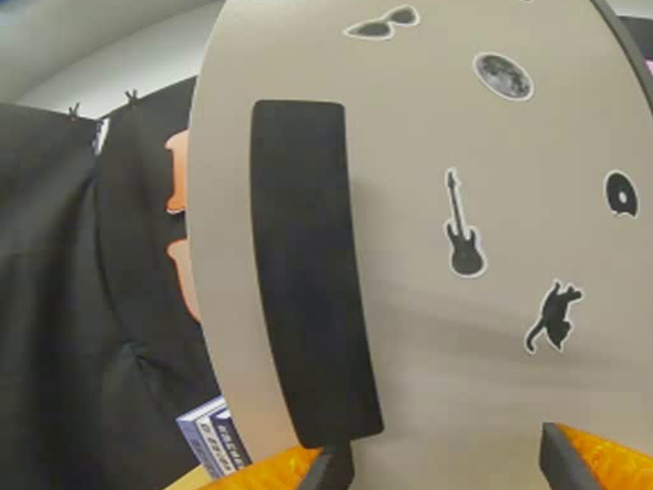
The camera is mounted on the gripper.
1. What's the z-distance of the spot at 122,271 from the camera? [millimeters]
That's 1175 millimeters.
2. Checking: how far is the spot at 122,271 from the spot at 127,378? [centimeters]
It comes to 35.5 centimeters.
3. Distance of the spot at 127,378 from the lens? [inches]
The camera is 42.2 inches from the spot at 127,378.
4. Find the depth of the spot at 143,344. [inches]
Looks like 44.5 inches.
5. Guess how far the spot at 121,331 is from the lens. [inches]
Looks like 44.1 inches.
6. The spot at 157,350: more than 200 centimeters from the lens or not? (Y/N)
N.
